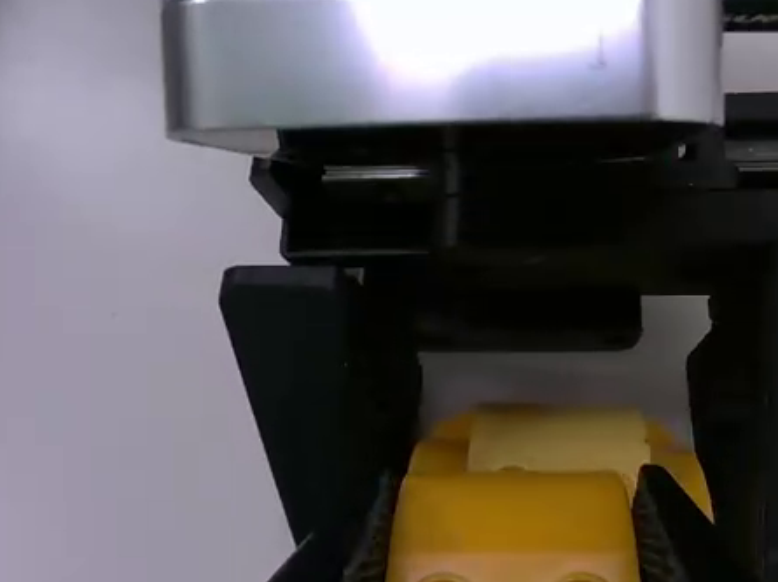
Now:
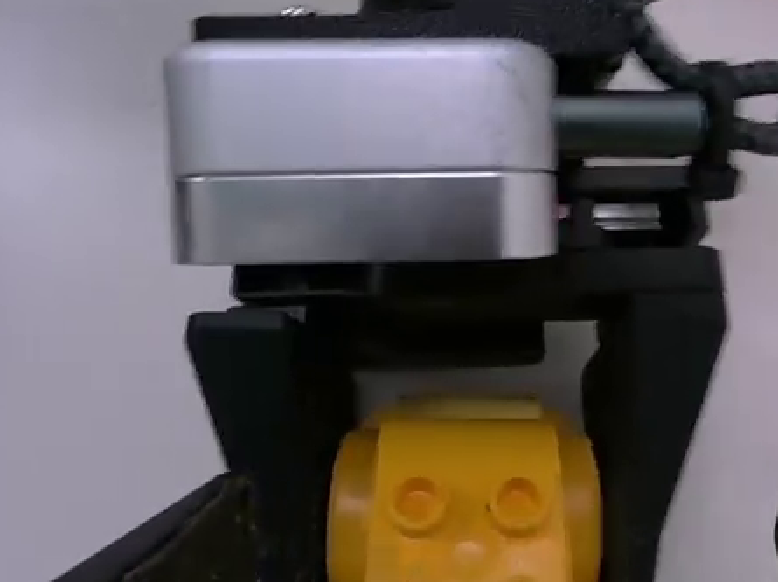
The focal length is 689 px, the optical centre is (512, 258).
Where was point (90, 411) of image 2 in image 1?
[181, 400]
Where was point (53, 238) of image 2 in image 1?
[140, 209]
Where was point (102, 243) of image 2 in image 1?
[189, 215]
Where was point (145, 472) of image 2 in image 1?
[242, 470]
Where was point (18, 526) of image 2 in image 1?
[112, 526]
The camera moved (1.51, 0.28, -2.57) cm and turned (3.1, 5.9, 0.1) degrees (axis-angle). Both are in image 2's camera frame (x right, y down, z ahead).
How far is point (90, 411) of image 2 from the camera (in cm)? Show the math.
Same point in image 1: (181, 400)
Lens distortion: small
Without the rotation = (181, 400) rotated by (-3.1, -5.9, -0.1) degrees = (84, 450)
Disparity in y = 450 − 411 = 39 px
Pixels from centre = 450 − 258 = 192 px
Depth = (focal length × move down − pixels from centre × move ahead) ÷ disparity = (689 × 0.28 − 192 × (-2.57)) ÷ 39 = (192.92 − (-493.44)) ÷ 39 = 686.36 ÷ 39 = 17.6 cm
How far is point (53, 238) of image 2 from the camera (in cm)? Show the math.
Same point in image 1: (140, 209)
Lens distortion: small
Without the rotation = (140, 209) rotated by (-3.1, -5.9, -0.1) degrees = (44, 245)
Disparity in x = 44 − 53 = -9 px, too small to triangulate
Depth ≈ 21.9 cm
